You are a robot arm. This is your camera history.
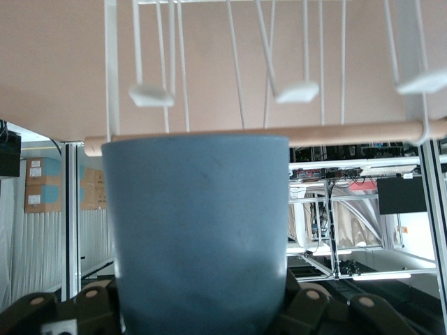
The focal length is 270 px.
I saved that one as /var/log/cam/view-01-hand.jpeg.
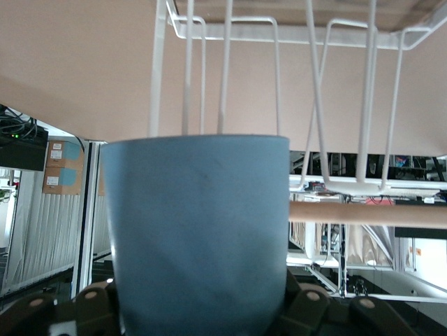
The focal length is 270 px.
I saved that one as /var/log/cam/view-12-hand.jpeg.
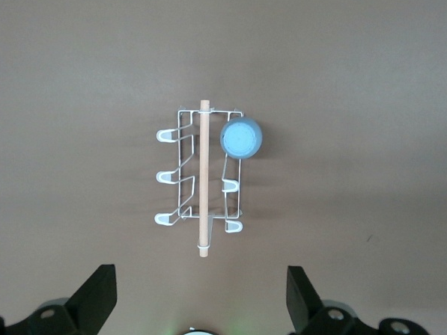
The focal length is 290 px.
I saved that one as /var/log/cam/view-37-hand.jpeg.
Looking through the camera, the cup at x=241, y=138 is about 17.7 in away.
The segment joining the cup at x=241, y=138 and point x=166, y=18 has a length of 12.4 in.
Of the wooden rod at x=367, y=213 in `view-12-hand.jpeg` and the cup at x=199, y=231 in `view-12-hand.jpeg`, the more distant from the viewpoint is the wooden rod.
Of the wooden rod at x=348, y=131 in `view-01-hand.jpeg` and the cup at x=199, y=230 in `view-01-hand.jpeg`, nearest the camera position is the cup.
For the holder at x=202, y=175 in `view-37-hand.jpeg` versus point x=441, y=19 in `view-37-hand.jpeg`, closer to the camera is the holder at x=202, y=175 in `view-37-hand.jpeg`.
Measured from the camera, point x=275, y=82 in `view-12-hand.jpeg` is 14.8 in away.
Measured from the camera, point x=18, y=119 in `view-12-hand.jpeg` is 25.4 in away.
